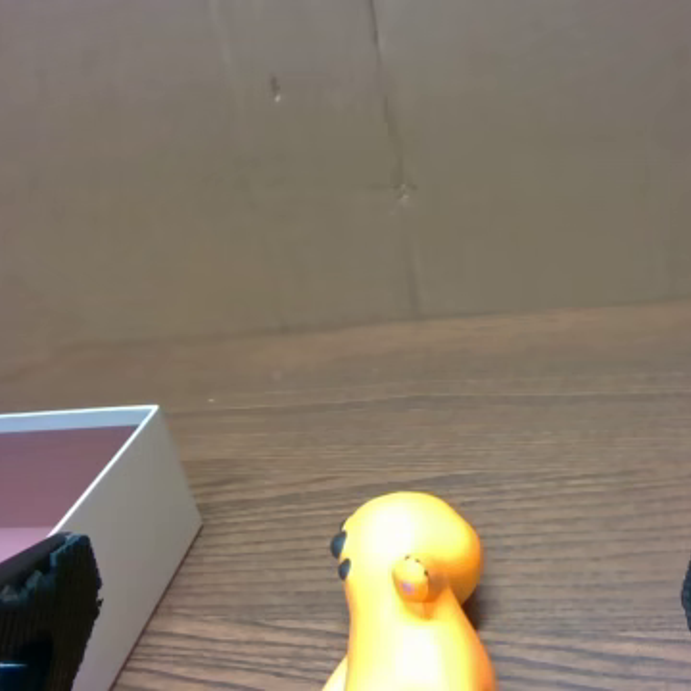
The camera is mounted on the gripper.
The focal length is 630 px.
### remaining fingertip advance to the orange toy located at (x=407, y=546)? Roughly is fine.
14 cm.

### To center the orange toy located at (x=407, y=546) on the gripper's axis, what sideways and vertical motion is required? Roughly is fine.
Right by 1 cm, then down by 13 cm.

